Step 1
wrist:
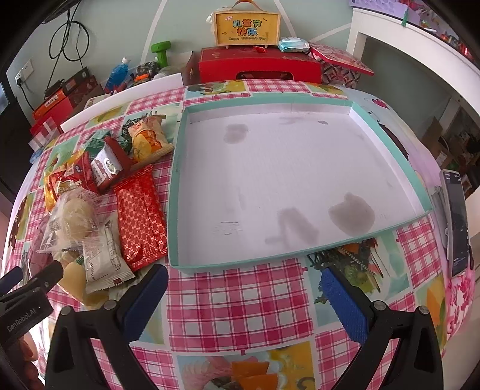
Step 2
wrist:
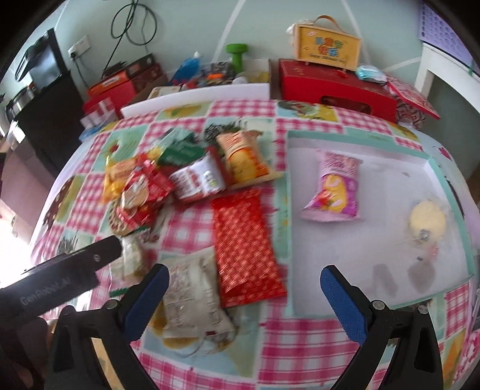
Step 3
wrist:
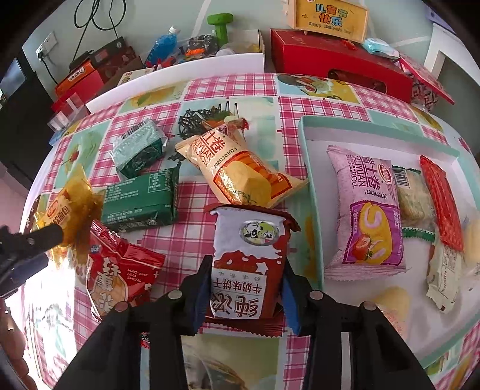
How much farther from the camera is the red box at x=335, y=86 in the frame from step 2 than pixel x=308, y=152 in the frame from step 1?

11.9 cm

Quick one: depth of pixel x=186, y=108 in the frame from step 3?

~20.3 cm

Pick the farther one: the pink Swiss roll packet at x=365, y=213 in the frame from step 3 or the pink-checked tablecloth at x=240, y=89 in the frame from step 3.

the pink-checked tablecloth

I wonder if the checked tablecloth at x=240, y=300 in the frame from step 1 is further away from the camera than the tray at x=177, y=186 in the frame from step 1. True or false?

false

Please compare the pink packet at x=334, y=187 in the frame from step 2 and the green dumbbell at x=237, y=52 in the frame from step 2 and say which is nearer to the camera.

the pink packet

